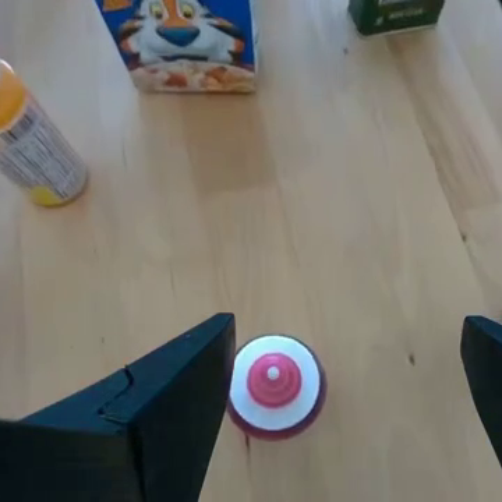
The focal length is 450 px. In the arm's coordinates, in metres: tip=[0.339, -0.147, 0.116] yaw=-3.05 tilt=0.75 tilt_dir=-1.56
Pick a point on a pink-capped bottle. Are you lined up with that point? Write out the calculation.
Pink-capped bottle: at (272, 388)
Going straight down, the gripper lands at: (308, 391)
Offset right in the image ≈ -0.018 m
Offset up in the image ≈ -0.010 m
Image right, in the arm's axes = (cos(yaw), sin(yaw)) = (cos(-3.05), sin(-3.05)) = (-0.996, -0.091)
Image up, in the arm's axes = (-sin(yaw), cos(yaw)) = (0.091, -0.996)
Move = offset right · image right + offset up · image up = -0.018 · (-0.996, -0.091) + (-0.010) · (0.091, -0.996) = (0.017, 0.012) m
New position = tip + move = (0.339, -0.147) + (0.017, 0.012) = (0.356, -0.135) m
Distance to move = √(0.017² + 0.012²) = 0.021 m
Lined up (within 0.02 m)? 0.021 ≥ 0.02, so no
